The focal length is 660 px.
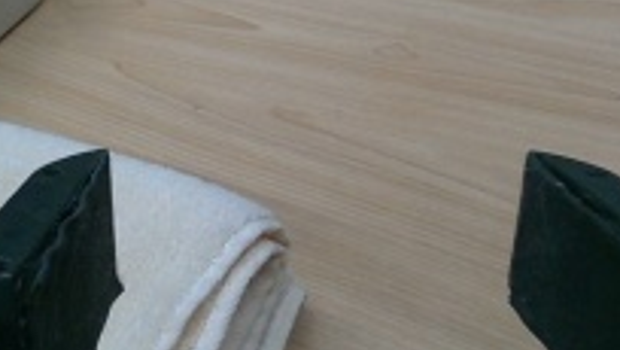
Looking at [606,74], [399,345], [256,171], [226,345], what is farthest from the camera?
[606,74]

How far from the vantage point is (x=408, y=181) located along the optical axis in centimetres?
26.7

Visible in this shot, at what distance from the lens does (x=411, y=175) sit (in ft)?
0.881

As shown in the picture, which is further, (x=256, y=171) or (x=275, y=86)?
(x=275, y=86)

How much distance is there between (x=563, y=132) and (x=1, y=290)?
255 millimetres

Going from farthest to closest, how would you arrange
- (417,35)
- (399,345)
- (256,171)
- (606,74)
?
1. (417,35)
2. (606,74)
3. (256,171)
4. (399,345)

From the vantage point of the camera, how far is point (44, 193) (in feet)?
0.272

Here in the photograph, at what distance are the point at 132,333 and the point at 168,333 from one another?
0.012 m

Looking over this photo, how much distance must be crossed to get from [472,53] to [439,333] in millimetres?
146

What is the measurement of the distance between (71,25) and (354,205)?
0.654 feet

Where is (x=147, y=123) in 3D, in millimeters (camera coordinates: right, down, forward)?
(-75, -24, 299)

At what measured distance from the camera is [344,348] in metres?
0.222

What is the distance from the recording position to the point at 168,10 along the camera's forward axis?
0.355m

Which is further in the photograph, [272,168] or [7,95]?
[7,95]

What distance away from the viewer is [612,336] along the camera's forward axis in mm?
80

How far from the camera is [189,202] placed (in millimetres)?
196

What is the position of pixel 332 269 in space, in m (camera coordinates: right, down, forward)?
(0.008, 0.034, 0.242)

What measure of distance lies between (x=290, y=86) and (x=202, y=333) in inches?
6.21

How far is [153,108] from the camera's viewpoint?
305 millimetres

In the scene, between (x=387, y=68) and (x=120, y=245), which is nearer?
(x=120, y=245)

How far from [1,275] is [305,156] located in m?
0.217

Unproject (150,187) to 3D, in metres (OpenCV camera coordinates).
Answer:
(-0.050, 0.004, 0.203)

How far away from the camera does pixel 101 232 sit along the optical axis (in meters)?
0.091
